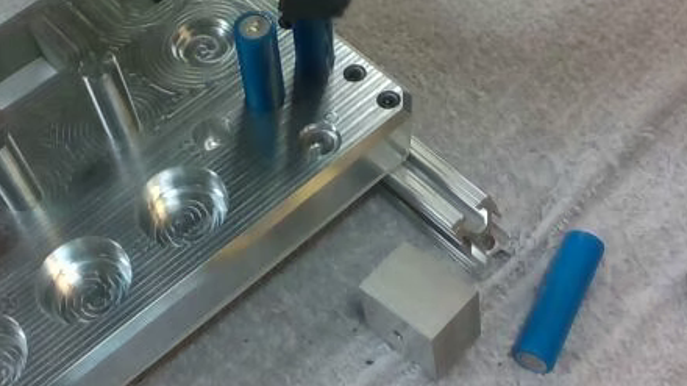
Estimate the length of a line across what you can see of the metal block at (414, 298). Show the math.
Actual span ≈ 5.1 cm
Opposite edges: (379, 266), (467, 346)
Apparent span = √((467 - 379)² + (346 - 266)²) = 119 px
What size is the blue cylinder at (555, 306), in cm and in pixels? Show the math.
Actual span ≈ 6.7 cm
Opposite edges: (527, 369), (588, 233)
Apparent span = √((588 - 527)² + (369 - 233)²) = 149 px
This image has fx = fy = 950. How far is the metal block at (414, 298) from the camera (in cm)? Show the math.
Distance from the camera = focal length × actual span / apparent span = 950 × 5.1 / 119 = 40.7 cm
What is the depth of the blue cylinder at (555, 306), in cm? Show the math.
Distance from the camera = focal length × actual span / apparent span = 950 × 6.7 / 149 = 42.7 cm
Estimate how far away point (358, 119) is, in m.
0.419
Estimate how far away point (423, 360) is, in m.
0.402
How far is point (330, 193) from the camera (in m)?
0.418
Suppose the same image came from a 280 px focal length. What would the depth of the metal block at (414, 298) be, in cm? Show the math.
Distance from the camera = focal length × actual span / apparent span = 280 × 5.1 / 119 = 12.0 cm
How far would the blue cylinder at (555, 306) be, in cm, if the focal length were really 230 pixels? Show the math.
Distance from the camera = focal length × actual span / apparent span = 230 × 6.7 / 149 = 10.3 cm
